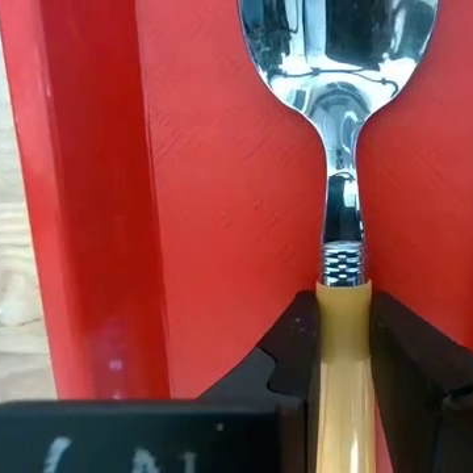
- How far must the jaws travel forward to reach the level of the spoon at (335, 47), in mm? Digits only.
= 12
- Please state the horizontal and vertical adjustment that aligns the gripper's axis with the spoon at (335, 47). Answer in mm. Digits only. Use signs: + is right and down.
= (-2, -64)
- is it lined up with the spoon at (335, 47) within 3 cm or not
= no
